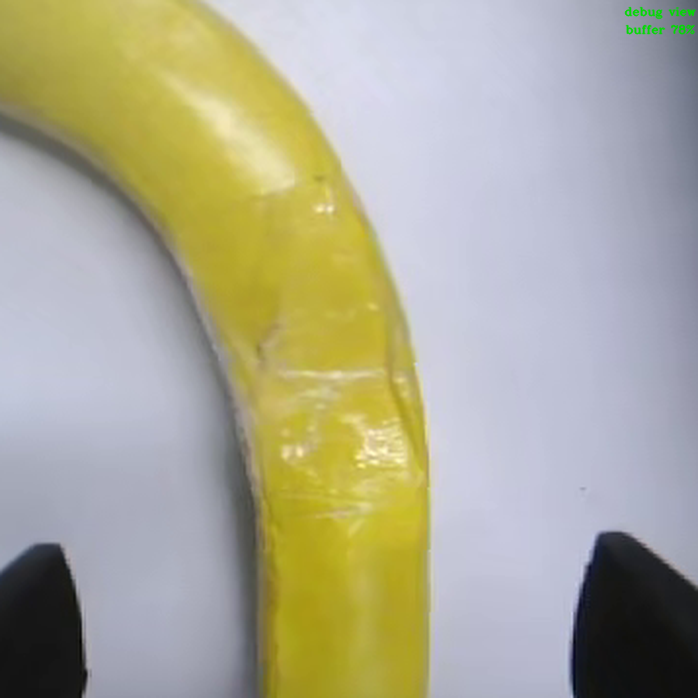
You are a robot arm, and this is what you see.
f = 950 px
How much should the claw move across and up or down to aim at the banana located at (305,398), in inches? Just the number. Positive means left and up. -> (+0.2, +0.5)
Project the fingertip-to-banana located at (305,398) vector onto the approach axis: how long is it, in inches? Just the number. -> 1.6
